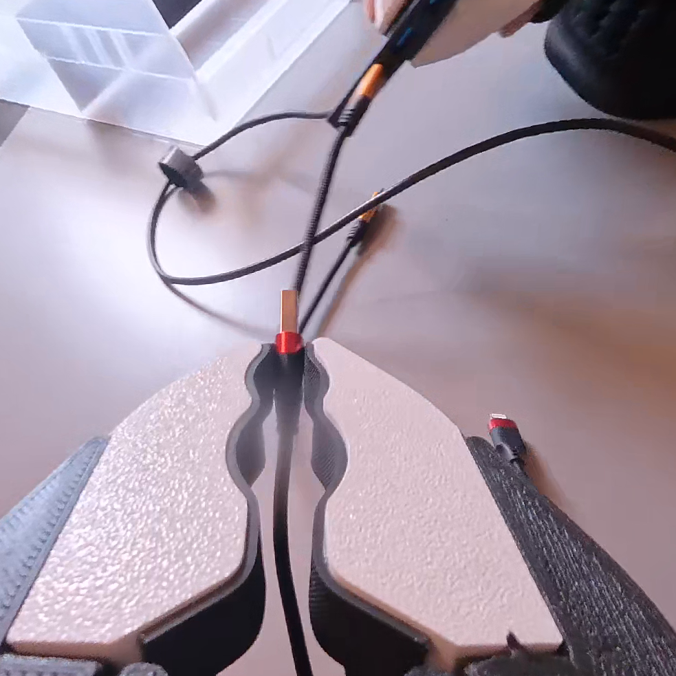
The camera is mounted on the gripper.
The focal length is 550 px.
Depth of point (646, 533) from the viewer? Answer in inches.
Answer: About 8 in.
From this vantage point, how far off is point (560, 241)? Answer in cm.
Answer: I'd say 28 cm.
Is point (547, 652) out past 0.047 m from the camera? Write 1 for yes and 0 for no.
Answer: 1
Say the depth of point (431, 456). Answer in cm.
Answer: Around 9 cm.
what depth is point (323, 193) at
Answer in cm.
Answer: Around 31 cm.
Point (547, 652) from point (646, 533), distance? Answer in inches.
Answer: I get 6 in.
